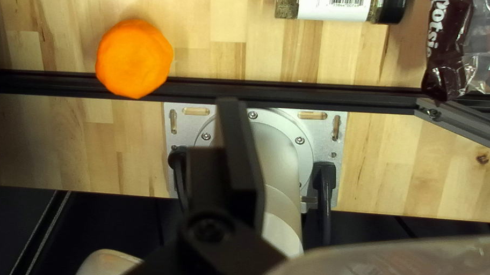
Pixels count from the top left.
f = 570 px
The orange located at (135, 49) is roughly 7.1 cm across.
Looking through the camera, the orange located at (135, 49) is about 51.7 cm away.
